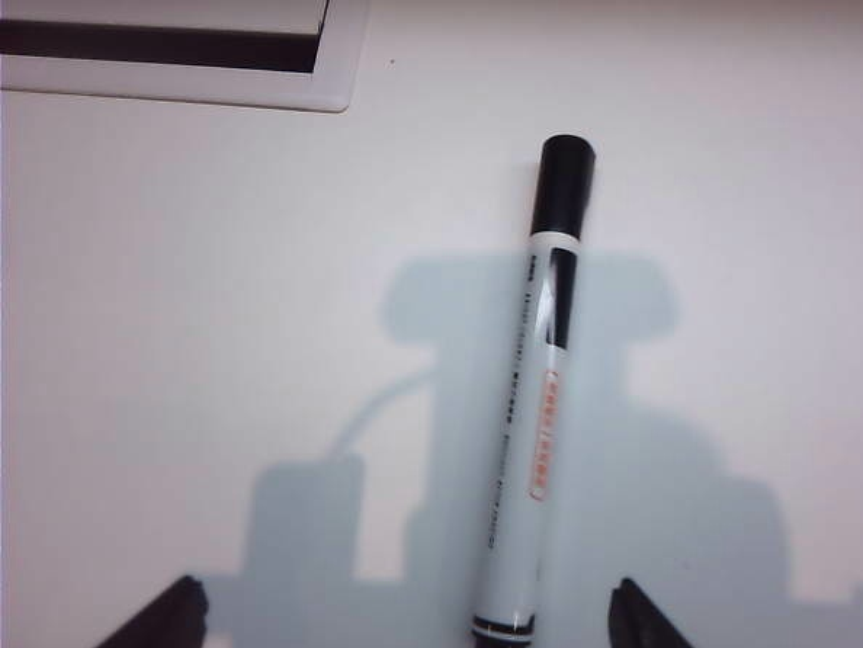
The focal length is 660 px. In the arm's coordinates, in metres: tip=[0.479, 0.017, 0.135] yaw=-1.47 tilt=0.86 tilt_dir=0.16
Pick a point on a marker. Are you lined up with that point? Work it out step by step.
Marker: pixel (504, 610)
Spot straight below the gripper: (467, 580)
Offset right in the image ≈ 0.010 m
Offset up in the image ≈ -0.006 m
Image right, in the arm's axes = (cos(yaw), sin(yaw)) = (cos(-1.47), sin(-1.47)) = (0.101, -0.995)
Image up, in the arm's axes = (-sin(yaw), cos(yaw)) = (0.995, 0.101)
Move = offset right × image right + offset up × image up = 0.010 × (0.101, -0.995) + (-0.006) × (0.995, 0.101) = (-0.005, -0.011) m
New position = tip + move = (0.479, 0.017) + (-0.005, -0.011) = (0.474, 0.006) m
Distance to move = √((-0.005)² + (-0.011)²) = 0.012 m
Lined up (within 0.02 m)? 0.012 < 0.02, so yes
